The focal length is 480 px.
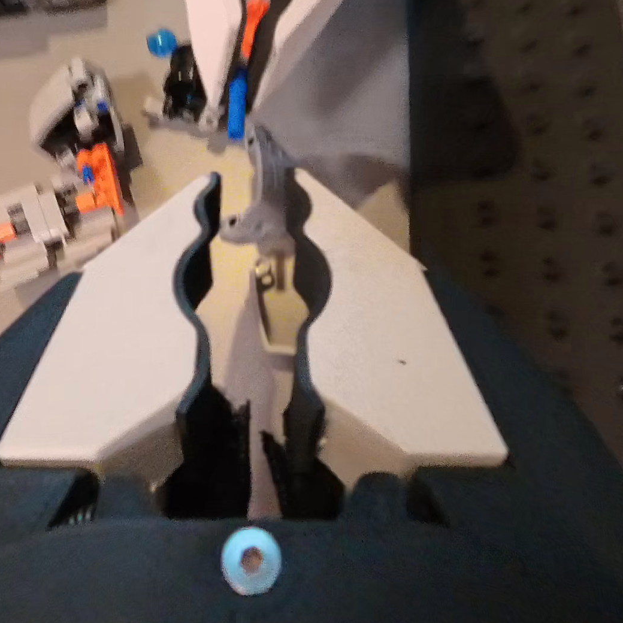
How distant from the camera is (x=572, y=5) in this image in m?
0.220

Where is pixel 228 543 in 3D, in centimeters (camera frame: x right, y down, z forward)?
(-0.9, 2.4, 5.5)

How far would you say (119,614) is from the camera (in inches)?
1.95

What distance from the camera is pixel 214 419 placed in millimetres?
211

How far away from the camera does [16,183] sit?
22.0cm

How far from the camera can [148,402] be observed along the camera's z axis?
7.0cm

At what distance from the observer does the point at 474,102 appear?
0.695 feet

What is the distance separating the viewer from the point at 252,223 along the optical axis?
0.697ft

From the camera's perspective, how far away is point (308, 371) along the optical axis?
7.7 cm

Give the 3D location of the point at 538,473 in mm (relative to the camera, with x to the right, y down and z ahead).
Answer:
(28, 19, 69)

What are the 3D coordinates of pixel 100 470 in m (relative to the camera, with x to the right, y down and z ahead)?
(-0.028, 0.020, 0.064)

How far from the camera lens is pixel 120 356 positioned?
76mm
